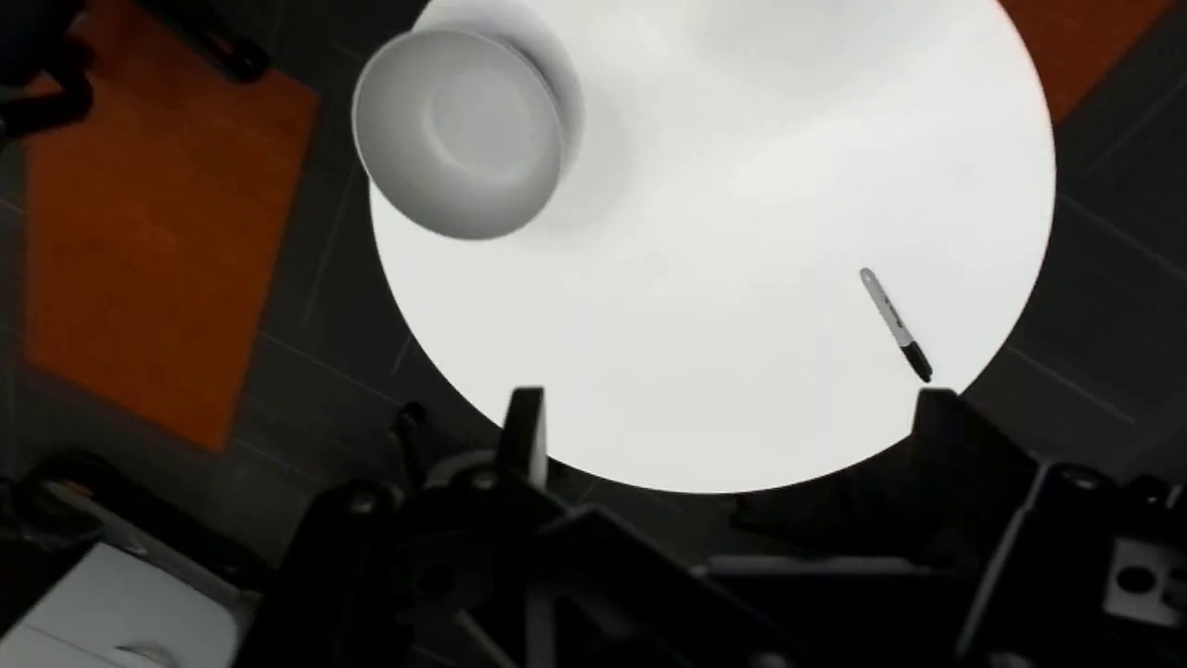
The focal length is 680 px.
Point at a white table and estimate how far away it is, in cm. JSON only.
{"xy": [706, 325], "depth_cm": 66.6}
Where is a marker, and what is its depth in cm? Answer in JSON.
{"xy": [897, 322], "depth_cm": 62.6}
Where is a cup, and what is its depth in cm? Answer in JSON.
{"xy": [400, 139], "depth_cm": 57.7}
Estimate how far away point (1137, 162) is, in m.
1.168
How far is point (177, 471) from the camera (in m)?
2.065
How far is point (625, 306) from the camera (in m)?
0.670
